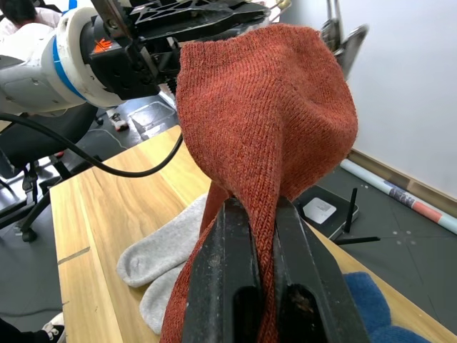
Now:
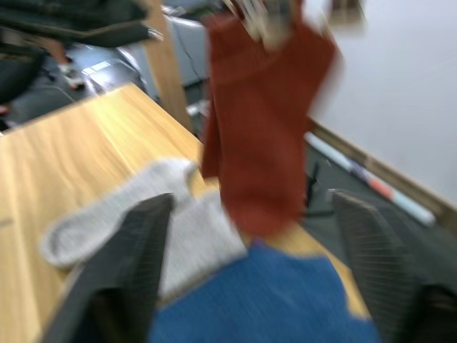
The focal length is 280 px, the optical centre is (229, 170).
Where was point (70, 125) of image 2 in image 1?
[128, 164]
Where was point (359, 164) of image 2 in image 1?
[400, 187]
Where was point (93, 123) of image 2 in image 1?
[148, 162]
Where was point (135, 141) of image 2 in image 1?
[186, 177]
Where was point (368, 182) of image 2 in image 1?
[411, 205]
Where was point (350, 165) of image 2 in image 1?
[391, 188]
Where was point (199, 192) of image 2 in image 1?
hidden
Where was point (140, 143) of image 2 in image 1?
[190, 178]
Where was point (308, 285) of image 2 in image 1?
[352, 300]
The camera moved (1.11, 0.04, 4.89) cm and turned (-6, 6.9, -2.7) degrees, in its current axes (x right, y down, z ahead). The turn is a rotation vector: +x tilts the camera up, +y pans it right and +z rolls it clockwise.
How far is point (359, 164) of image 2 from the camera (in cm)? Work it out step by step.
Match in image 1: (400, 187)
Lens distortion: small
Without the rotation = (400, 187) rotated by (6, -6.9, 2.7) degrees = (356, 164)
Shift in x = 356 - 359 = -3 px, too small to triangulate
Estimated depth: about 118.5 cm
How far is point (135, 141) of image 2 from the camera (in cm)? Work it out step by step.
Match in image 1: (186, 177)
Lens distortion: small
Without the rotation = (186, 177) rotated by (6, -6.9, 2.7) degrees = (151, 144)
Shift in x = 151 - 135 = 16 px
Pixels from centre = 151 - 229 = -78 px
Depth = (focal length * move right - pixels from centre * move ahead) / shift = (280 * 1.11 - (-78) * 4.89) / 16 = (310.8 - (-381.42)) / 16 = 692.22 / 16 = 43.3 cm
